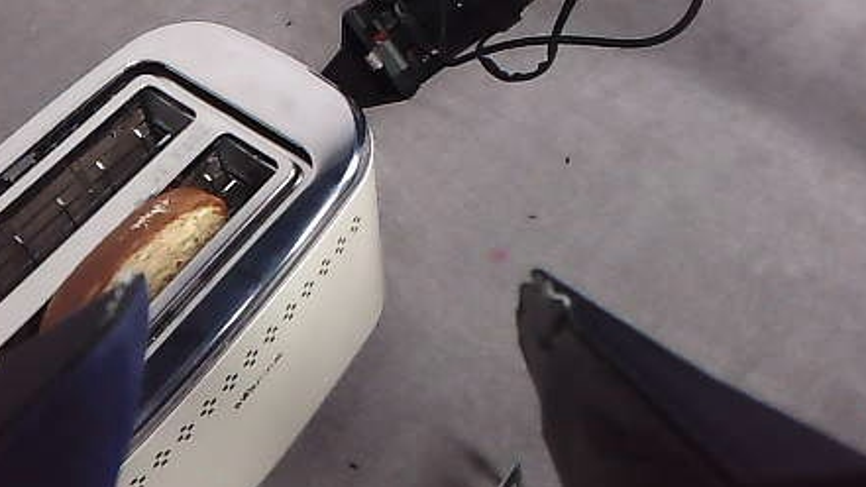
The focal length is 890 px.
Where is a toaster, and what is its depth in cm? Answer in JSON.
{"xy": [258, 326], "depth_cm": 37.9}
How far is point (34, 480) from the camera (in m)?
0.092
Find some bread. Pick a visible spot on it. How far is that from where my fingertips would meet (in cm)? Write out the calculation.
Where the fingertips would meet: at (336, 303), depth: about 13.3 cm
Bread: at (154, 244), depth: about 37.7 cm
Ahead = object depth - fingertip depth = 37.7 - 13.3 = 24.4 cm
Right of the fingertips: about -7.7 cm
Down from the fingertips: about 2.5 cm
Total distance = sqrt(ahead^2 + right^2 + down^2) = sqrt(24.4^2 + (-7.7)^2 + 2.5^2) = 25.7 cm
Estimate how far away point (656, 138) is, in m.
0.618
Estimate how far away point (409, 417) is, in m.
0.513
